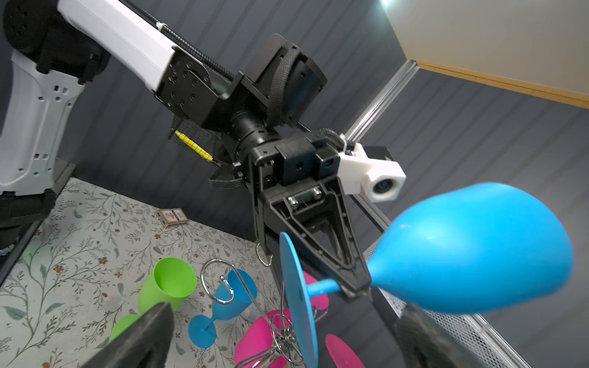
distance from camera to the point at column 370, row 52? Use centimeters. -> Around 82.6 cm
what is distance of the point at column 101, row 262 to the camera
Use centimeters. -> Around 50.8 cm
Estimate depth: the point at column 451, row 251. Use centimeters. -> Around 14.1 cm
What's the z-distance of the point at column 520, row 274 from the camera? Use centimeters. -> Around 13.9 cm
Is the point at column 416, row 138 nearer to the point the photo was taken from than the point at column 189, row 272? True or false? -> False
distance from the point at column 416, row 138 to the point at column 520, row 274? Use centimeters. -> Around 74.3 cm
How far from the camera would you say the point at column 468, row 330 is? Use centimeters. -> Around 45.5 cm
